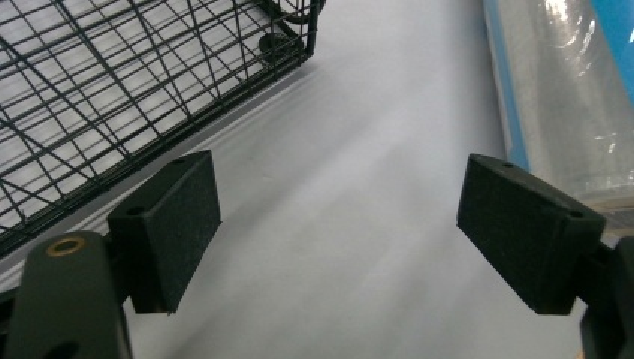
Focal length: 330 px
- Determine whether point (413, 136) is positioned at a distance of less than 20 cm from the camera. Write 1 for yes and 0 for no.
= 1
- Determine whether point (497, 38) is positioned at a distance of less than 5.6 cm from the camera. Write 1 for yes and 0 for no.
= 0
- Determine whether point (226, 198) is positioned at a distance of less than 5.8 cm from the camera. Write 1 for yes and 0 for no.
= 0
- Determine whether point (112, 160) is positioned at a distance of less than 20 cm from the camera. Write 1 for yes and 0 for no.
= 1
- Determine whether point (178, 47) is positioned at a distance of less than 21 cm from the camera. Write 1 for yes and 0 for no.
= 1
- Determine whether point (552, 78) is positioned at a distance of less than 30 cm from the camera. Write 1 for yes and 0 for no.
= 1
